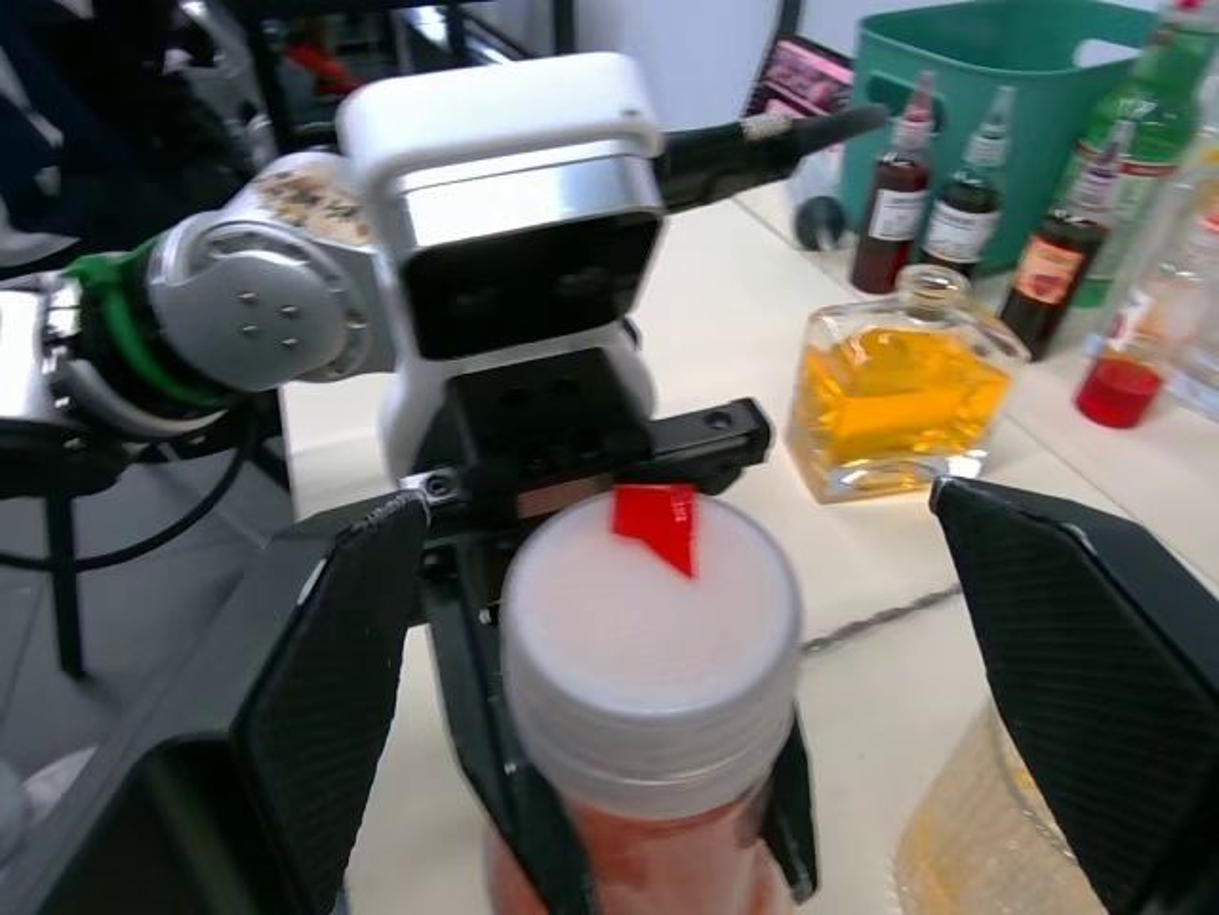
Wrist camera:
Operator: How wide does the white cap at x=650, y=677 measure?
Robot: 34 mm
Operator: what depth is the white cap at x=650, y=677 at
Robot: 82 mm
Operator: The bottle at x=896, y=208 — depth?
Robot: 500 mm
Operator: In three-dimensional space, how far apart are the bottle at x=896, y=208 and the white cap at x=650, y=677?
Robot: 494 mm
